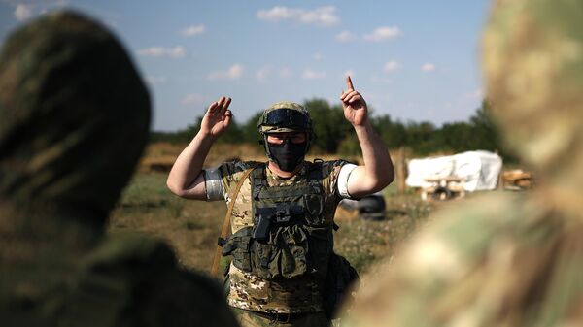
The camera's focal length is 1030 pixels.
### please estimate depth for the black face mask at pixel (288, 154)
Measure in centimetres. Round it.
Roughly 498 centimetres from the viewpoint.

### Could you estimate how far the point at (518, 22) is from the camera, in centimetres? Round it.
Its depth is about 270 centimetres.

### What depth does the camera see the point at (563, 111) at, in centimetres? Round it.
265 centimetres, roughly.

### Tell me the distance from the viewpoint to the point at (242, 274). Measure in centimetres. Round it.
About 488 centimetres from the camera.

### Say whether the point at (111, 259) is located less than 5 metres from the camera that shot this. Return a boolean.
True

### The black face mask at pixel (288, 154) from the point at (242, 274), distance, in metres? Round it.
It's about 0.62 metres.

